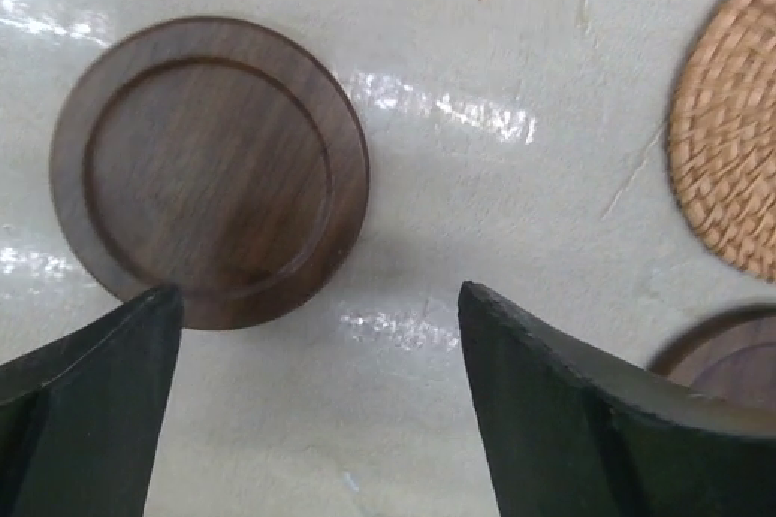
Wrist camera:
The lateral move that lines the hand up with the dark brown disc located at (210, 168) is 3.1 centimetres to the left.
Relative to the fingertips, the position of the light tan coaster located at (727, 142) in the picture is higher.
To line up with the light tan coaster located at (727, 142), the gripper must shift right.
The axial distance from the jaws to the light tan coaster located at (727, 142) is 5.1 centimetres.
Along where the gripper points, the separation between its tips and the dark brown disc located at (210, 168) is 3.8 centimetres.
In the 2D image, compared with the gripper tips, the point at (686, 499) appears lower.
